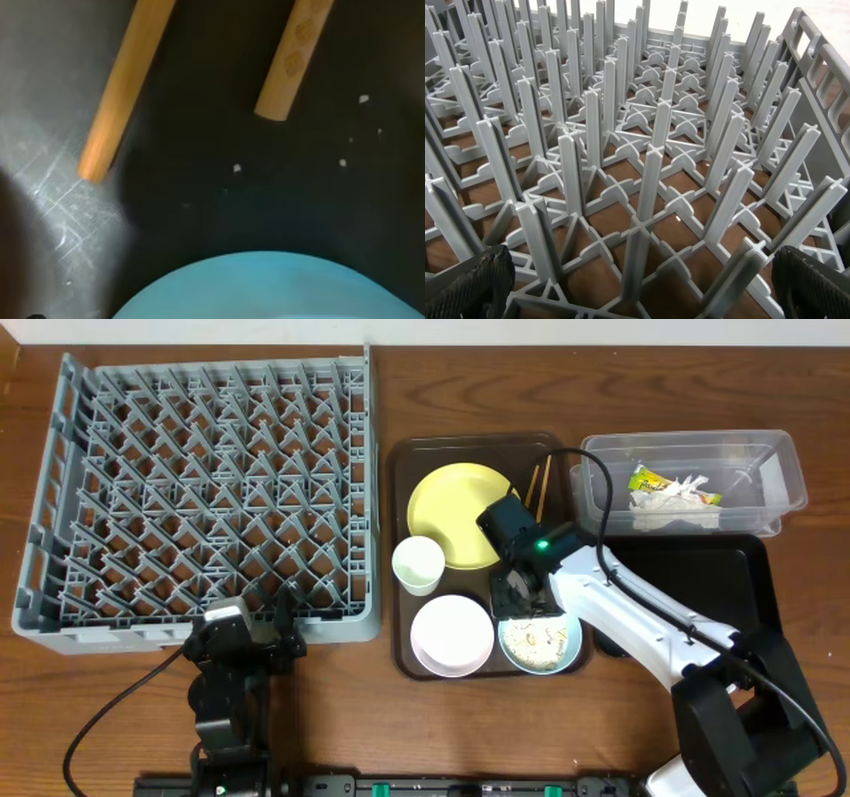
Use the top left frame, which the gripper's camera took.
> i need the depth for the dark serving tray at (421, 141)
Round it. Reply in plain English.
It's 12 cm away.
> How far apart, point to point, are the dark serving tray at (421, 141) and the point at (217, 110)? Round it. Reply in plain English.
Around 5 cm.
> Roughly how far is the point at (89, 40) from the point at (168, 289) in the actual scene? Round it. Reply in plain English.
My estimate is 6 cm.
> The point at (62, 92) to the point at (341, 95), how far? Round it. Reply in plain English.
Around 7 cm, point to point.
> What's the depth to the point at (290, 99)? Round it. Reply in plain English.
12 cm or so.
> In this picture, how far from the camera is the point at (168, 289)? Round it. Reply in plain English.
Maybe 11 cm.
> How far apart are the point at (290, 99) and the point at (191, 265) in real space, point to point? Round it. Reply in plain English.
Best guess: 5 cm.
